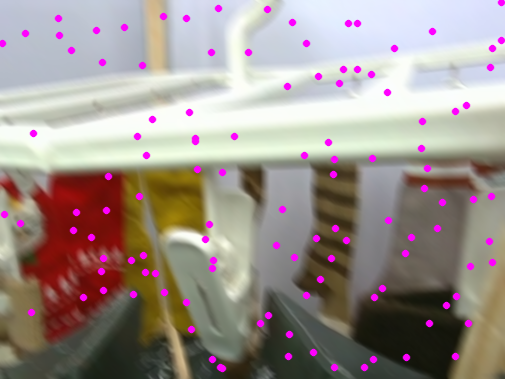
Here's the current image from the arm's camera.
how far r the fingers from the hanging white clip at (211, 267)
1.1in in a straight line.
